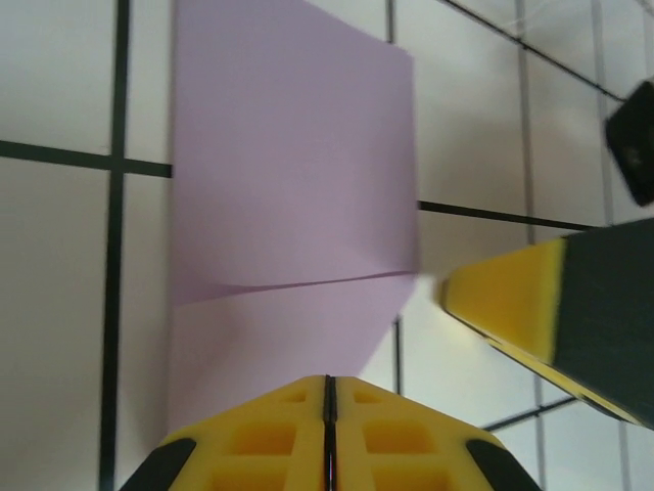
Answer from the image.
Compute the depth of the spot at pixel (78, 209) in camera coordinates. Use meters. 0.100
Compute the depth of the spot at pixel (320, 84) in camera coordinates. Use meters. 0.145
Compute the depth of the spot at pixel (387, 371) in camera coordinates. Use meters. 0.153
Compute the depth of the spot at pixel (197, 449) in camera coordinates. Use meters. 0.062
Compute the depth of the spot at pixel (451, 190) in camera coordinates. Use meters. 0.182
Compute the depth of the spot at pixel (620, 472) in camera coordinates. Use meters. 0.256
